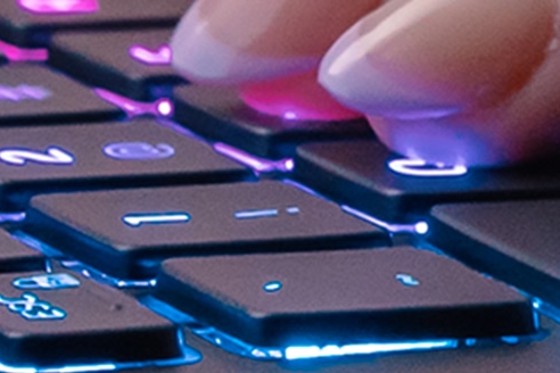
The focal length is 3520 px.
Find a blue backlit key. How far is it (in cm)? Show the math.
Position in the image: (190, 224)
Edge pixels: (27, 228), (383, 231)
Span in pixels = sqrt((383 - 27)**2 + (231 - 228)**2) = 356 px
Real span ~ 1.6 cm
Distance from the camera = focal length * real span / span in pixels = 3520 * 1.6 / 356 = 15.8 cm
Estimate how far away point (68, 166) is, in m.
0.163
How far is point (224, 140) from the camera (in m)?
0.172
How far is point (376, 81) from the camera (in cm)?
16.5
